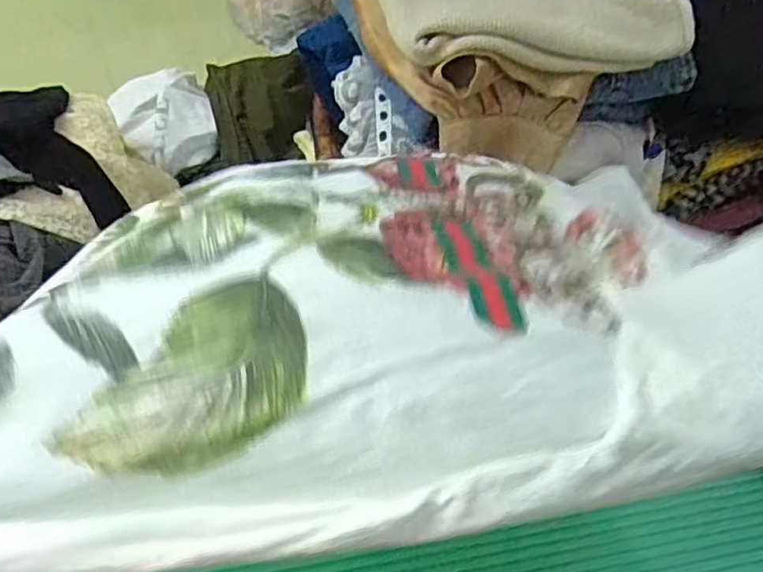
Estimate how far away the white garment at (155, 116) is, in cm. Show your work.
Edge pixels: (144, 75), (190, 169)
Actual size: about 15.0 cm
Apparent size = sqrt((190 - 144)^2 + (169 - 75)^2) = 105 px
Focal length: about 630 px
Distance = focal length * actual size / apparent size = 630 * 15.0 / 105 = 90.0 cm
